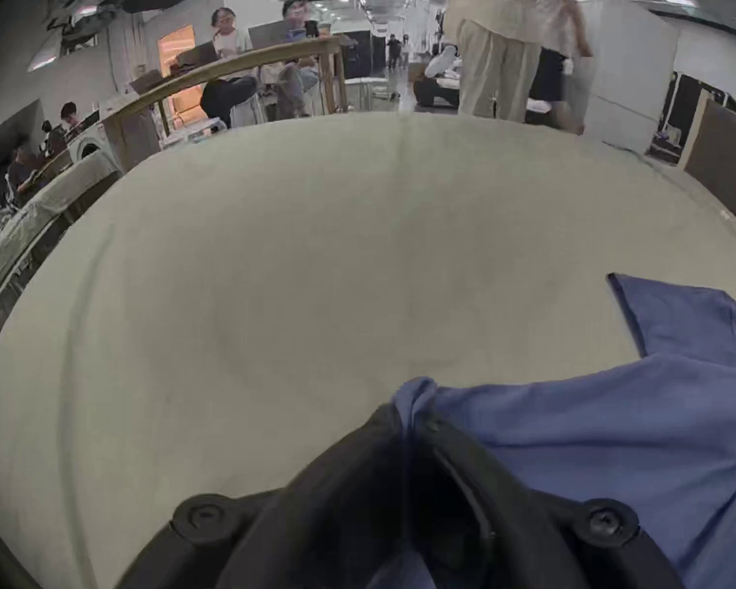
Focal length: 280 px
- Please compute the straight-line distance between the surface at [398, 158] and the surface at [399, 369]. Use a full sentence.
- The distance of the surface at [398, 158] from the surface at [399, 369] is about 32cm.
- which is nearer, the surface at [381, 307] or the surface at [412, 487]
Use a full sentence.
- Between the surface at [381, 307] and the surface at [412, 487], the one closer to the camera is the surface at [412, 487].
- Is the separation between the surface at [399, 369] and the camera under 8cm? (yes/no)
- no
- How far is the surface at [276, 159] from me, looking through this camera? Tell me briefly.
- The depth of the surface at [276, 159] is 41cm.
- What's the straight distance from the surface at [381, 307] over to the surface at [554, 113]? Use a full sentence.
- The distance of the surface at [381, 307] from the surface at [554, 113] is about 280cm.
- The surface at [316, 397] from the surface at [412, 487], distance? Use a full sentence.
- In the real scene, the surface at [316, 397] and the surface at [412, 487] are separated by 8cm, point to point.
